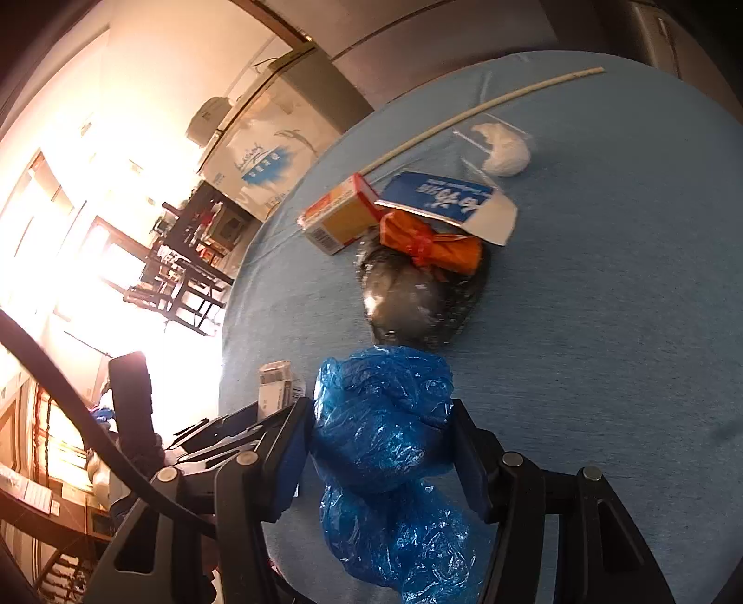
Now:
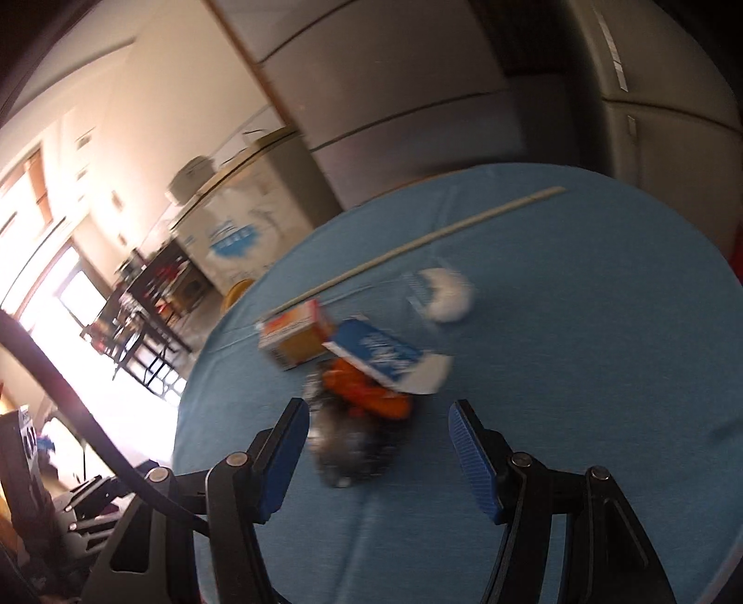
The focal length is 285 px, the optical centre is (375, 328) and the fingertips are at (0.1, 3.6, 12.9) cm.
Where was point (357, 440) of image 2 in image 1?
[418, 295]
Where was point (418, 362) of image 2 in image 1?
[489, 199]
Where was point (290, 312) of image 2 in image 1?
[332, 192]
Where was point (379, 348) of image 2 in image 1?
[441, 191]
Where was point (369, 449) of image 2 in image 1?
[434, 307]
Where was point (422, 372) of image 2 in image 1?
[494, 212]
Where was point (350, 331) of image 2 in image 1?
[405, 183]
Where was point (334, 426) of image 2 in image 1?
[392, 282]
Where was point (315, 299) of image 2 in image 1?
[357, 174]
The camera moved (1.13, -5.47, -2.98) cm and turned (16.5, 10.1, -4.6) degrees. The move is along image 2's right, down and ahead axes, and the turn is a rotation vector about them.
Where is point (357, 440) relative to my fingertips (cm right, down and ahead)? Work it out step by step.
Match in image 1: (418, 295)
Lens distortion: too large to triangulate
Depth ~ 21.0 cm
Right of the camera ~ -1.4 cm
Down from the camera ~ 8.7 cm
Offset = (right, down, depth) - fingertips = (-1.4, 8.7, 21.0) - (0.1, 3.6, 12.9) = (-1.5, 5.1, 8.1) cm
Between the fingers? no
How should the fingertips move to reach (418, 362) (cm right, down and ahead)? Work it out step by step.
Match in image 1: (489, 199)
Lens distortion: too large to triangulate
Depth ~ 22.1 cm
Right of the camera = (x - centre x) * depth / focal length = (418 - 375) * 22.1 / 285 = 3.3 cm
Down from the camera = (y - centre y) * depth / focal length = (362 - 328) * 22.1 / 285 = 2.6 cm
Offset = (right, down, depth) - fingertips = (3.3, 2.6, 22.1) - (0.1, 3.6, 12.9) = (3.2, -1.0, 9.2) cm
Between the fingers? no
